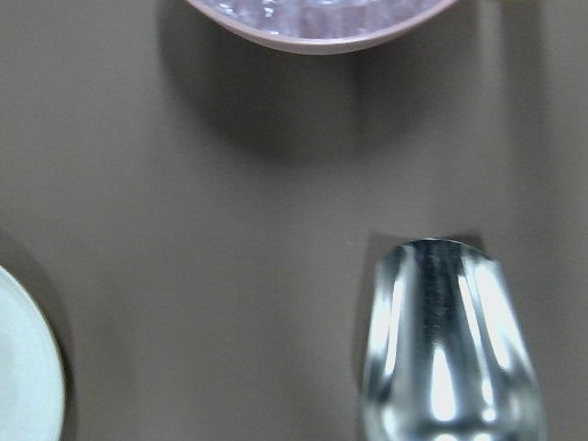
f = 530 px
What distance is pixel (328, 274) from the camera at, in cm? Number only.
34.1
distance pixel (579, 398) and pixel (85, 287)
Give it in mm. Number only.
324
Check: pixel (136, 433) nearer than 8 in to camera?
No
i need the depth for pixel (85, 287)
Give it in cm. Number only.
34.6
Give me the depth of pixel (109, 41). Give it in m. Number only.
0.345
